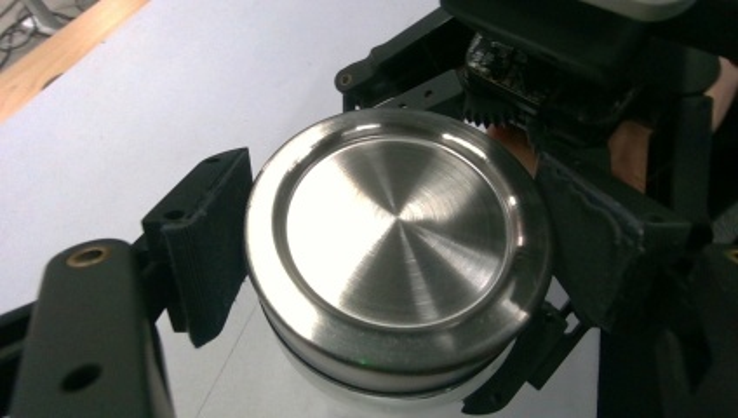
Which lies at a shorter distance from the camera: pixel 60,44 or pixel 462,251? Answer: Pixel 462,251.
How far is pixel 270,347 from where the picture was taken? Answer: Approximately 0.224 m.
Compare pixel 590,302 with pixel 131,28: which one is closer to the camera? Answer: Pixel 590,302.
